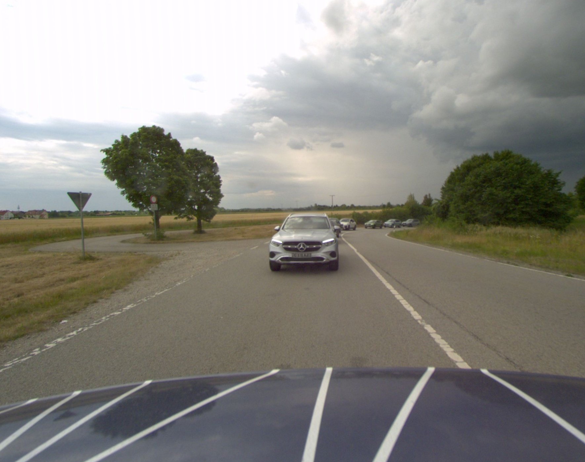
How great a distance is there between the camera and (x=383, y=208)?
67.9 meters

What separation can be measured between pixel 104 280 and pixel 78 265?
14.2 ft

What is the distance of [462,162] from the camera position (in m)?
33.6

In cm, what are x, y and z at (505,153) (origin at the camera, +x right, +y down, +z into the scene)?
(2330, -845, 2972)

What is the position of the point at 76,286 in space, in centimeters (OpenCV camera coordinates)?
(-557, 143, 881)

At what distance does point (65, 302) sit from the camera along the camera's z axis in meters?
6.86

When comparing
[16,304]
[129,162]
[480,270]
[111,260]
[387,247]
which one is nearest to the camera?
[16,304]

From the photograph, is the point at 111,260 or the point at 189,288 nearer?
the point at 189,288

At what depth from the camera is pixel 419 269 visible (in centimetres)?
881

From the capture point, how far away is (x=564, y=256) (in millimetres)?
10179

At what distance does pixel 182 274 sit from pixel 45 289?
3.15 metres

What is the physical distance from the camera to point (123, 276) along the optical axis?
9.86 meters

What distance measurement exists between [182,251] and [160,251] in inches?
52.5

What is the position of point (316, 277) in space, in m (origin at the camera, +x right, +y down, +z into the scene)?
(0.70, 1.23, 8.13)

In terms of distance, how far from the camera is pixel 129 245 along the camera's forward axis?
72.0ft

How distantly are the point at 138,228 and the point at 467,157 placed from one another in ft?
128

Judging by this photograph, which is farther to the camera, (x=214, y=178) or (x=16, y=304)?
(x=214, y=178)

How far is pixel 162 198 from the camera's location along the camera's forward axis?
22474 millimetres

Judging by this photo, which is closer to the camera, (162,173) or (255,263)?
(255,263)

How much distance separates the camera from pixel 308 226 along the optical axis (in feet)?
37.1

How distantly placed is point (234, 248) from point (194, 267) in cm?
556

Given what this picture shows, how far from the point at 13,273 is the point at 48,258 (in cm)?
481

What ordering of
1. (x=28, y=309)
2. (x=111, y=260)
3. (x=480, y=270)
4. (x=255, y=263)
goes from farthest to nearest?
(x=111, y=260) > (x=255, y=263) > (x=480, y=270) > (x=28, y=309)
